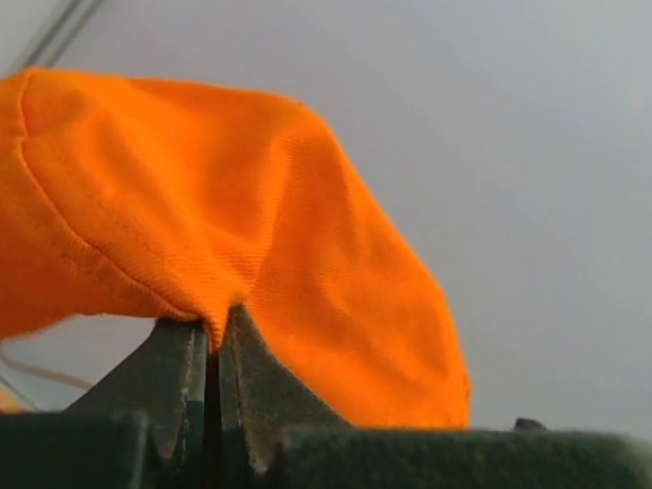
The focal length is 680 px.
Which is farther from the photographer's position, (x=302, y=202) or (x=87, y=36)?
(x=87, y=36)

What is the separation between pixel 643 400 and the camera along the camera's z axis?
854 mm

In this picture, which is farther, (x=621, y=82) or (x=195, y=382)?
(x=621, y=82)

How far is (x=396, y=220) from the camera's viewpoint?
80.4 centimetres

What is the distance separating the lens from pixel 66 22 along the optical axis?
730 mm

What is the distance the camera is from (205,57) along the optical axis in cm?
75.8

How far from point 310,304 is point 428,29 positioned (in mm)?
666

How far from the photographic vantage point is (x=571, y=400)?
0.853 m

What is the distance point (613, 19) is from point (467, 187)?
8.99 inches

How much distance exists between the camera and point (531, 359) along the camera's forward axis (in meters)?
0.842

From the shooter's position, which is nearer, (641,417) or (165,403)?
(165,403)

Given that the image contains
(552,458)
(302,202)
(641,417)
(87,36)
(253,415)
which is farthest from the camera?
(641,417)

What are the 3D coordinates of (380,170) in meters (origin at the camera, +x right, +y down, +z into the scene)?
(0.059, -0.085, 0.792)

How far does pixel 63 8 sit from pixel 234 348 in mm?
735

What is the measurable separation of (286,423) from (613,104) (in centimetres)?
78.5

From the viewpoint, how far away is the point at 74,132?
11.8 cm

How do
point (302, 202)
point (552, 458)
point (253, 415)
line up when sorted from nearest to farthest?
point (552, 458), point (253, 415), point (302, 202)

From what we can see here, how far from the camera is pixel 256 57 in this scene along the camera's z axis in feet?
2.493

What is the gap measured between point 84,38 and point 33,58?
2.49 inches

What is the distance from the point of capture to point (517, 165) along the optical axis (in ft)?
2.600

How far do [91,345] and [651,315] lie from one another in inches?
26.17

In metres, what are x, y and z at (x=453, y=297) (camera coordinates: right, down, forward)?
(0.143, 0.061, 0.824)

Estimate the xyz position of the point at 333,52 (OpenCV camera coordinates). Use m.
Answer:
(0.006, -0.214, 0.761)
